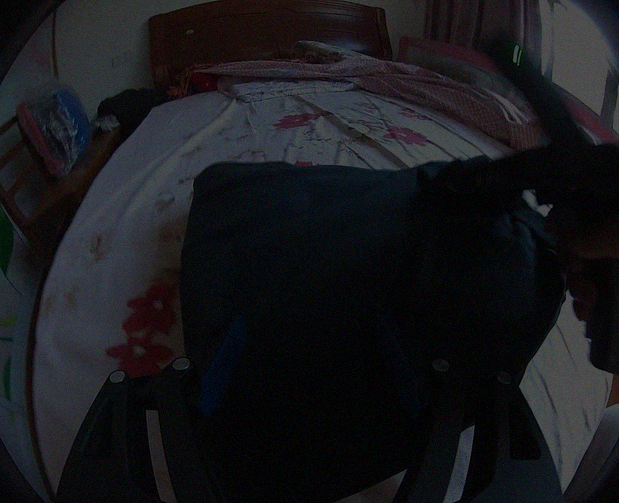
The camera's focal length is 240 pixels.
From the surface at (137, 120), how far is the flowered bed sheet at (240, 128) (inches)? around 34.7 inches
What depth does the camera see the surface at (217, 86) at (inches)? around 32.4 inches
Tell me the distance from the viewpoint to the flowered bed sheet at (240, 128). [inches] around 16.1 inches
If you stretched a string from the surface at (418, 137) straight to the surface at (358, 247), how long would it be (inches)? around 15.5 inches
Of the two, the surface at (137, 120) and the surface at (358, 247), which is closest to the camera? the surface at (358, 247)
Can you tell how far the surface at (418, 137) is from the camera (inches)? around 15.5 inches
